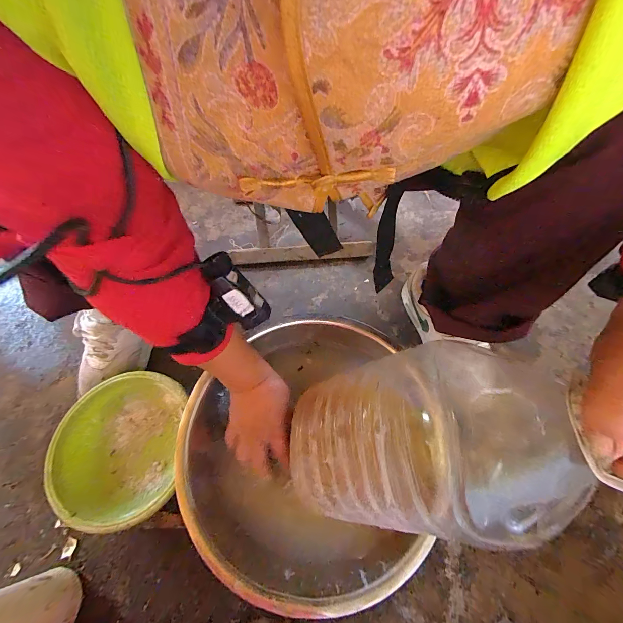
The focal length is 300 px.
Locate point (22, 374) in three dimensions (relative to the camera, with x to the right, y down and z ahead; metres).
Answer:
(-0.500, 0.109, 0.524)

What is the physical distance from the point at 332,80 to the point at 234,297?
0.212 m

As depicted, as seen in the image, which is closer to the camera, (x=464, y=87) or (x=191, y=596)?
(x=464, y=87)

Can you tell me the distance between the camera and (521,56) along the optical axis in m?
0.108

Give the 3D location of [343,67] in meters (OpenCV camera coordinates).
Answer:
(0.012, -0.087, 0.107)

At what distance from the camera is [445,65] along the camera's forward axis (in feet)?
0.365

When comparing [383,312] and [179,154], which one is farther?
[383,312]

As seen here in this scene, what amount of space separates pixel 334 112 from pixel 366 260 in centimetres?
49.5

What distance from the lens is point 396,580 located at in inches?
12.45

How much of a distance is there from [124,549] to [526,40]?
0.614m

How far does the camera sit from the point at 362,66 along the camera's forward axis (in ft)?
0.355

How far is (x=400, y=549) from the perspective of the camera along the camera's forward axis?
0.356m

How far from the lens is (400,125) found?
13.0cm

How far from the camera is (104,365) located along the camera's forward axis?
1.518 ft

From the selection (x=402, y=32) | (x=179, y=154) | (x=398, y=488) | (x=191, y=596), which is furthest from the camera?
(x=191, y=596)

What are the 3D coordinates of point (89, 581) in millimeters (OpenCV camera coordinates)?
(-282, 343, 385)

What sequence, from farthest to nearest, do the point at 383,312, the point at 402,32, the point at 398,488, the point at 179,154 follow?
the point at 383,312 > the point at 398,488 > the point at 179,154 > the point at 402,32

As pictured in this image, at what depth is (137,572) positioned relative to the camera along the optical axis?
39.9 centimetres

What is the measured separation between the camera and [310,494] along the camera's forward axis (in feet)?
1.106

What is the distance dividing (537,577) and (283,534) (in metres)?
0.324

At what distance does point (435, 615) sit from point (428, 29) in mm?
548

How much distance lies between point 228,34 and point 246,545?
1.537ft

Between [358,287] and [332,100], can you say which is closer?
[332,100]
